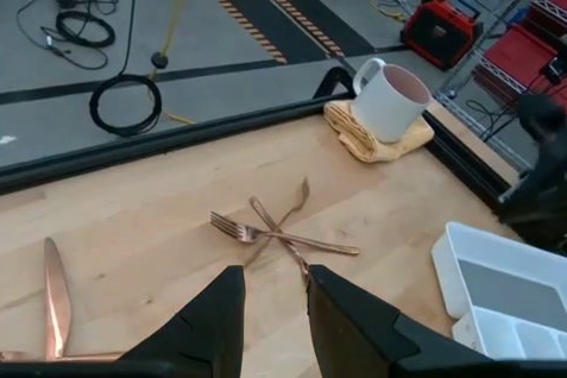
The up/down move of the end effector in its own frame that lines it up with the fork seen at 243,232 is 4 in down.
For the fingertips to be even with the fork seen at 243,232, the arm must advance 13 in.
